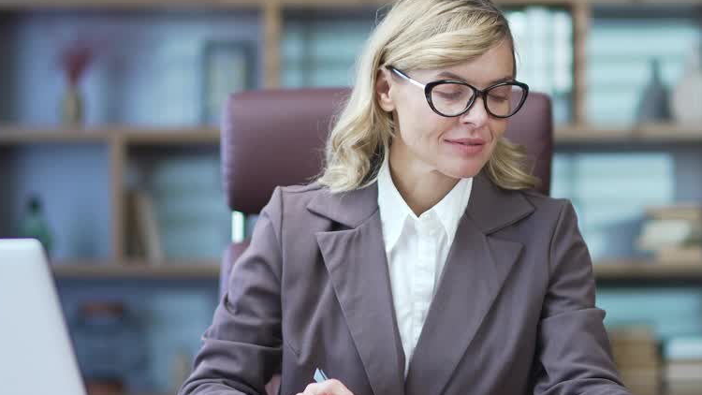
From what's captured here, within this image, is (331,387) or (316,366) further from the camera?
(316,366)

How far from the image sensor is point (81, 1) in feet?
11.5

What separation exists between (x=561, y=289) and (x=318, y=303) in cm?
33

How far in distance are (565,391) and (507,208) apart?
32cm

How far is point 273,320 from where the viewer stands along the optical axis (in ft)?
5.48

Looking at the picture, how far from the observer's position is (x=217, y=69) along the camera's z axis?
3.66 m

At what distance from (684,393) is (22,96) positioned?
2111mm

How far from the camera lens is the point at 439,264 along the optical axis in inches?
67.2

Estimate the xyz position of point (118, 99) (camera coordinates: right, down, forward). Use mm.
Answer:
(-692, -291, 3749)

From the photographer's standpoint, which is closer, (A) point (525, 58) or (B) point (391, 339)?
(B) point (391, 339)

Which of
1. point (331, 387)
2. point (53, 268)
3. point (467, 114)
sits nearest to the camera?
point (331, 387)

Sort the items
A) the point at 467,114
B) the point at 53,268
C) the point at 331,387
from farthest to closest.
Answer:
the point at 53,268 > the point at 467,114 > the point at 331,387

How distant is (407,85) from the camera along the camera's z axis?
1.67 m

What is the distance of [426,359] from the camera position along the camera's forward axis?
1635 millimetres

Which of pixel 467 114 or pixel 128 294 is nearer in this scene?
pixel 467 114

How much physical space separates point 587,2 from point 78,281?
1.69m

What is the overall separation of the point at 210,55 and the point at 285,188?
1.96 meters

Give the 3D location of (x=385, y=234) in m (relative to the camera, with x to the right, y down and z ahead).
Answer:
(0.05, 0.05, 1.73)

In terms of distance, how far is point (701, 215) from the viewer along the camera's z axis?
11.4ft

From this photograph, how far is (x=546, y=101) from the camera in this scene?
6.37ft

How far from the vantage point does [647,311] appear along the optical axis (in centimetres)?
367

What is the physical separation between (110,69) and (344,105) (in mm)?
1978

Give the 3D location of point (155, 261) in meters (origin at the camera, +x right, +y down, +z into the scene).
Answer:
(-0.55, 0.18, 3.52)
